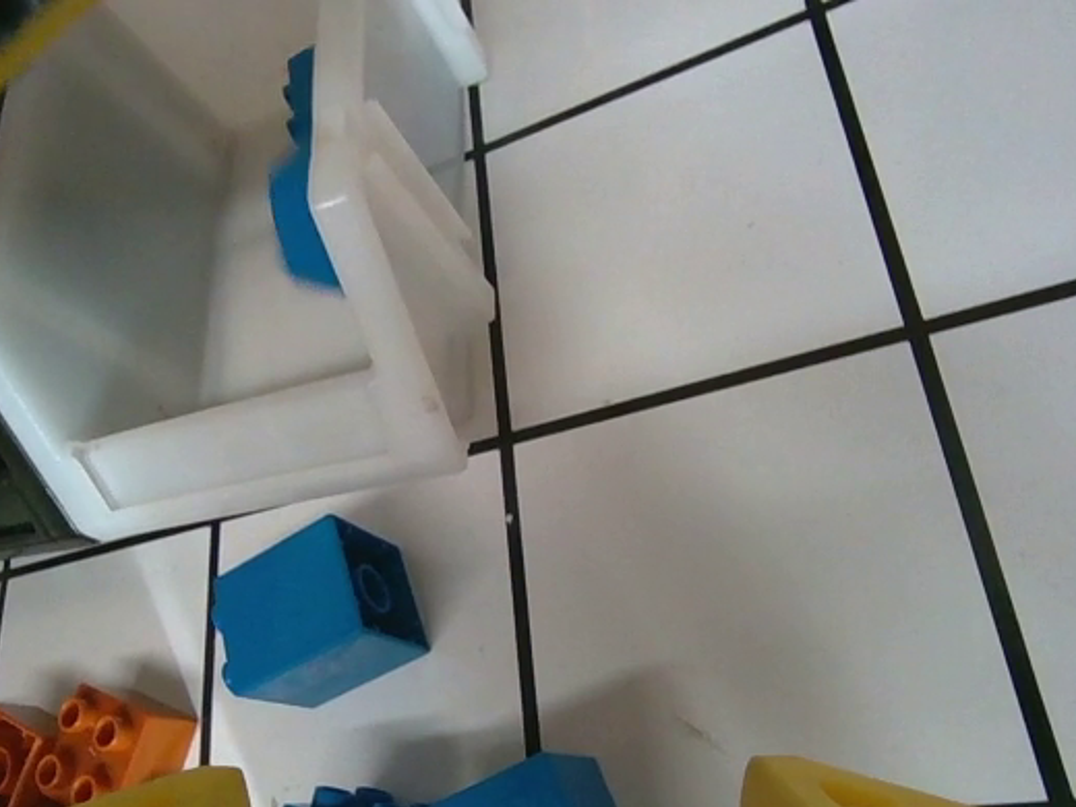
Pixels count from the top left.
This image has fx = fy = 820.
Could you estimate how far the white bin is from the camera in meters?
~0.264m
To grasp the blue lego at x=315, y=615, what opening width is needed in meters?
~0.048m
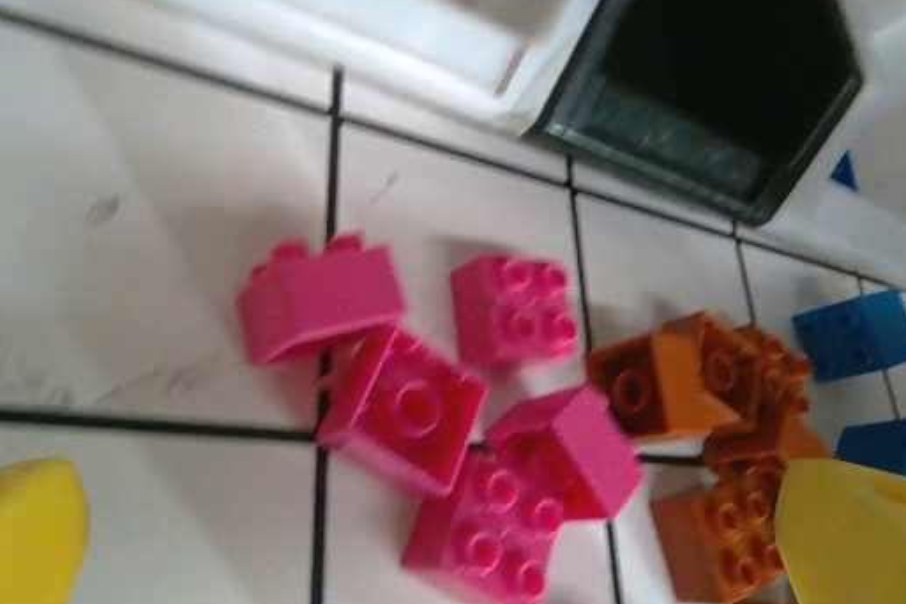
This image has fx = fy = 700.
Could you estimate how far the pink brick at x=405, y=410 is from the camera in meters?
~0.177m
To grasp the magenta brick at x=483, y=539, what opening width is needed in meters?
~0.035m
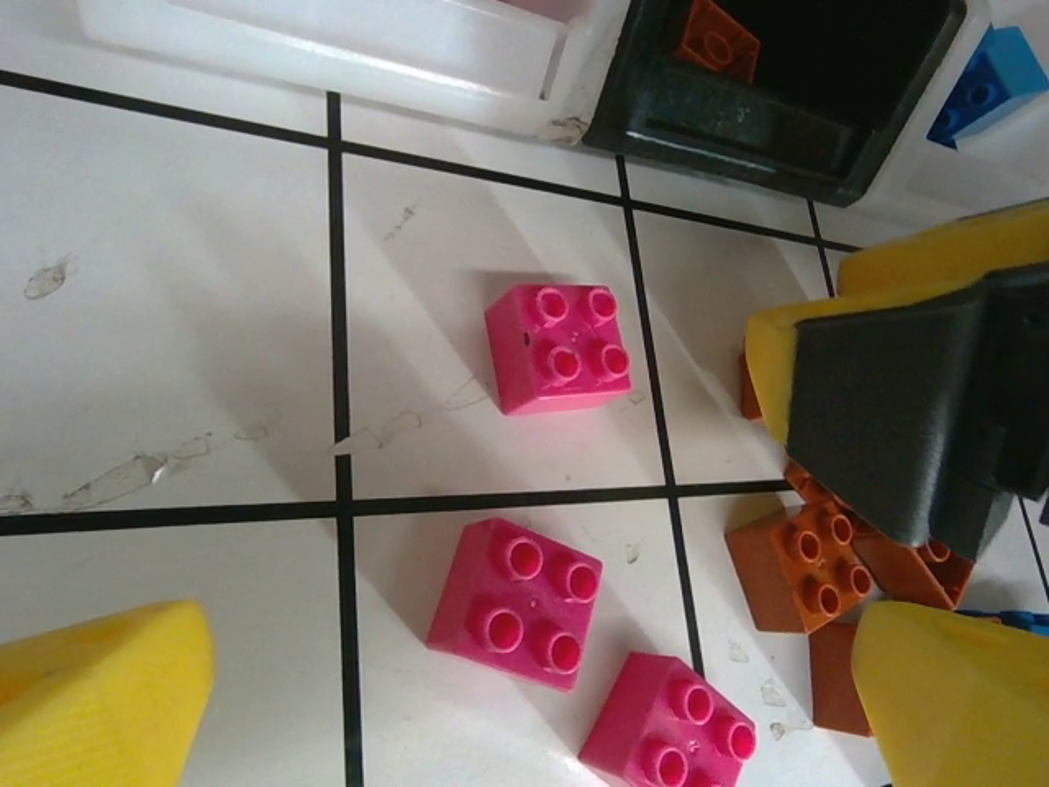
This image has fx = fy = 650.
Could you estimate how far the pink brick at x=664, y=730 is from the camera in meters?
~0.156m
